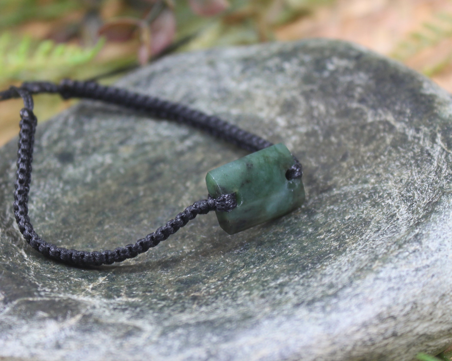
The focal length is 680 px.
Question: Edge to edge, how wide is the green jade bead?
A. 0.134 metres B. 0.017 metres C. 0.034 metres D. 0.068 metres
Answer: B

